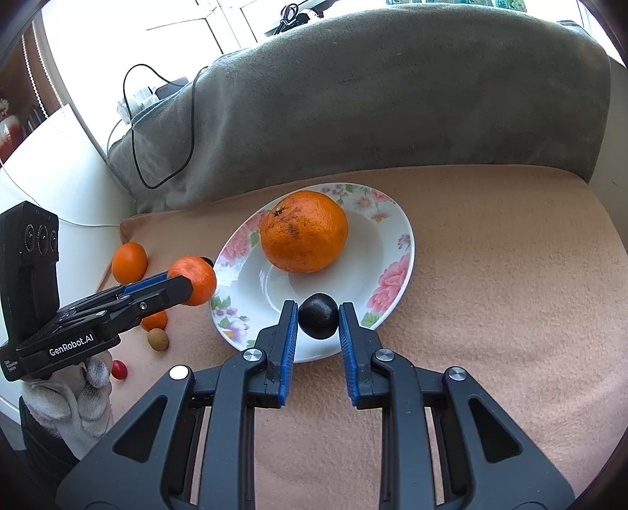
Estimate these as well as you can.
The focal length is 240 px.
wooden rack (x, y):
No wooden rack in view.
orange in view:
Yes.
